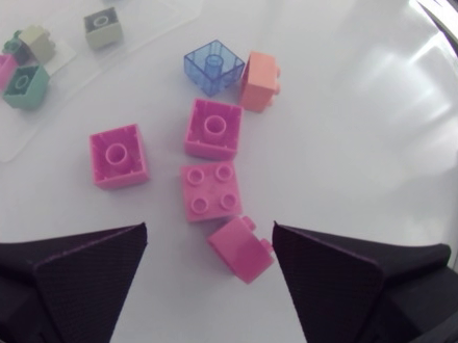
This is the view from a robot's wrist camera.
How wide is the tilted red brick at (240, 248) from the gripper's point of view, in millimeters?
21 millimeters
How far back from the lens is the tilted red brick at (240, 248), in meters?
0.112 meters
